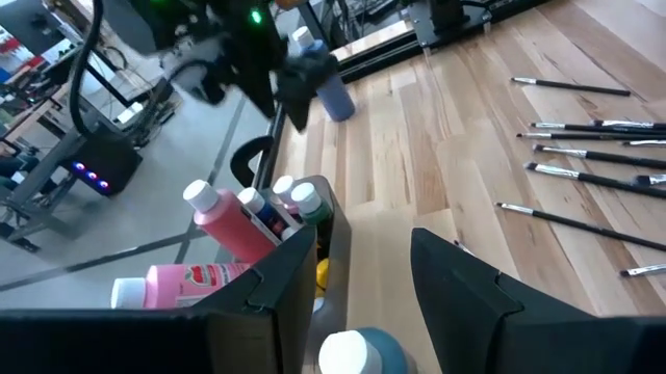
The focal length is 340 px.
If the paintbrush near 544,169 were slid sideways to the nearer side edge of the photo, which edge would it reach, left or right?
right
Moving from the pink bottle near 223,217 to the paintbrush, does the horizontal pixel coordinate increase?
yes
